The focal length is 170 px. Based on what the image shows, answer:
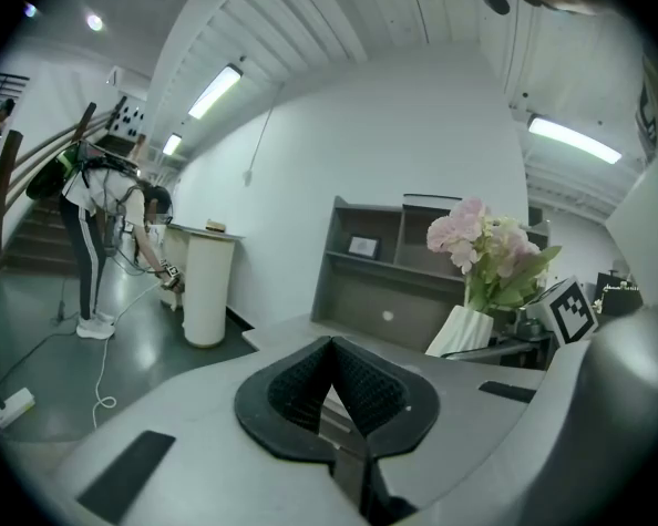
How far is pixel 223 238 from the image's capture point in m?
0.93

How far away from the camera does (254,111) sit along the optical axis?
1.55 metres

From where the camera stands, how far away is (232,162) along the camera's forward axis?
5.288 ft

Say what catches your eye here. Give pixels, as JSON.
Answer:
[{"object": "white faceted vase", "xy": [458, 333]}]

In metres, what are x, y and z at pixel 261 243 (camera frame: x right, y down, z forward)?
(-0.503, -0.148, 1.195)

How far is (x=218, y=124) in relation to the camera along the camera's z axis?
7.024 feet

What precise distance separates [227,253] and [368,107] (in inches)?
52.32

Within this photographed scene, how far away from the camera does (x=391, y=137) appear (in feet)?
2.48

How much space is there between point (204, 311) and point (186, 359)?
314 mm

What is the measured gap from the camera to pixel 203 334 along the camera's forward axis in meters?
0.89

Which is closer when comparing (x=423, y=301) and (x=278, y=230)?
(x=423, y=301)

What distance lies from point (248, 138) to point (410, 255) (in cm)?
201.8

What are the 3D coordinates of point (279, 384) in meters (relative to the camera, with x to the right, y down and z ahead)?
(-0.021, 0.053, 0.062)

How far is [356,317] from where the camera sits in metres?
0.80

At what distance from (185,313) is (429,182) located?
159.6 cm

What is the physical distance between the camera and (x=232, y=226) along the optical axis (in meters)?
1.45

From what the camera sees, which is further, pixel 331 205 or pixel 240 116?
pixel 240 116

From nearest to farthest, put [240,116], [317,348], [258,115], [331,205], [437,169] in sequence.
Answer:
[317,348], [437,169], [331,205], [258,115], [240,116]
